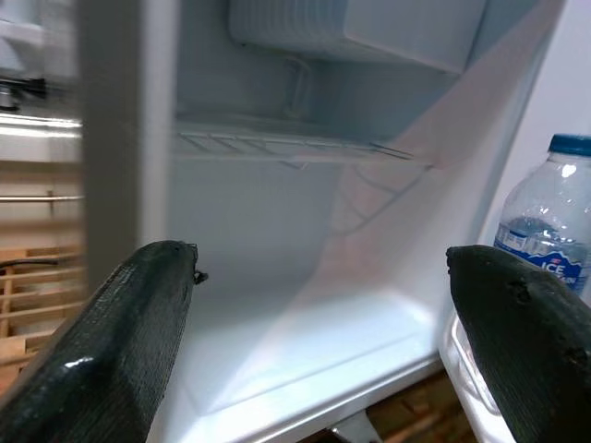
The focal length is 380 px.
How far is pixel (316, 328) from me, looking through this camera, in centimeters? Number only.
41
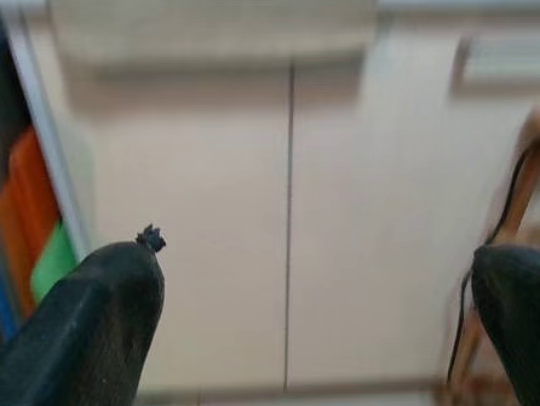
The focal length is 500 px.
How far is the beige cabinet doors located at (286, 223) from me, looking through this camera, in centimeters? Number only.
67
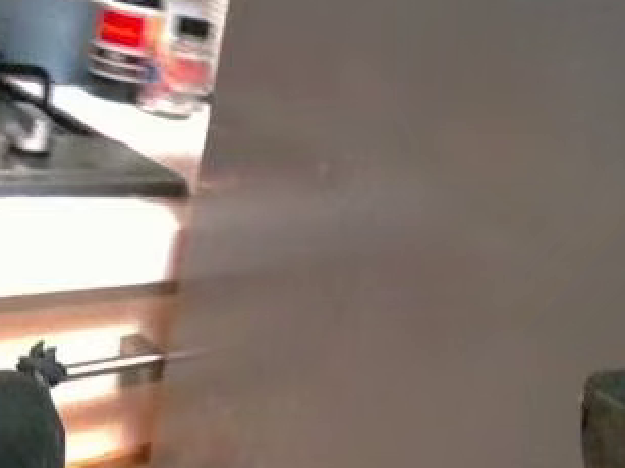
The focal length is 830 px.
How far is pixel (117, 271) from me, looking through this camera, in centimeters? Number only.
46
